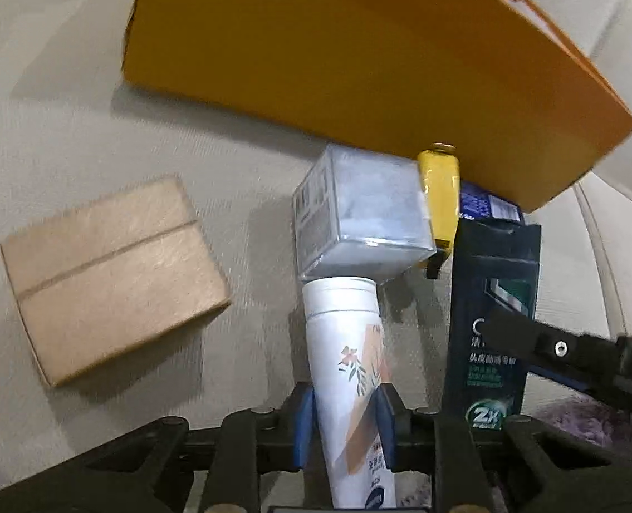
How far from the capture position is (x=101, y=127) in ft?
0.608

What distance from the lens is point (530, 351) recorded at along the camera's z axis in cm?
15.1

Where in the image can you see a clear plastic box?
[358,215]

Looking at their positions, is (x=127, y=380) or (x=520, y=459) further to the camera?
(x=127, y=380)

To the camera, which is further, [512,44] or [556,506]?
[512,44]

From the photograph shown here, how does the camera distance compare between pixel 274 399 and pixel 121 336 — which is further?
pixel 274 399

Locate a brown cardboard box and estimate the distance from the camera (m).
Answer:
(109,276), 0.100 m

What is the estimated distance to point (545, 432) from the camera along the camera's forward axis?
78 mm

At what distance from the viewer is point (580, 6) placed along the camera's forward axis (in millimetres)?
326

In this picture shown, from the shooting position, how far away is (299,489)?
0.477 feet

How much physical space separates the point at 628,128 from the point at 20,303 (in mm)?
305

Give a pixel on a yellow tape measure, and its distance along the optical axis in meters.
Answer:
[439, 190], 0.189 meters

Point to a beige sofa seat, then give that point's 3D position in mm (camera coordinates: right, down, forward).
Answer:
(40,106), at (-148, -83, 176)

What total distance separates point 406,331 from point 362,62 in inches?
5.26

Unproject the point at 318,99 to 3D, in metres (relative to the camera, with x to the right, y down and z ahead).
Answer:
(0.000, -0.077, 0.194)

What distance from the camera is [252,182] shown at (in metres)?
0.208

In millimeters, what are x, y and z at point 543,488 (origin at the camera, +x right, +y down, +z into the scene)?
(40, 40, 57)

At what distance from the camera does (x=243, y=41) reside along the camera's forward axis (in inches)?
6.42

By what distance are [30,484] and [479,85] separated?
22.6cm

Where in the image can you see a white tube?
[347,363]

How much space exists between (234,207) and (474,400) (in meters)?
0.144

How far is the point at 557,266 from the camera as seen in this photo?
0.974 feet
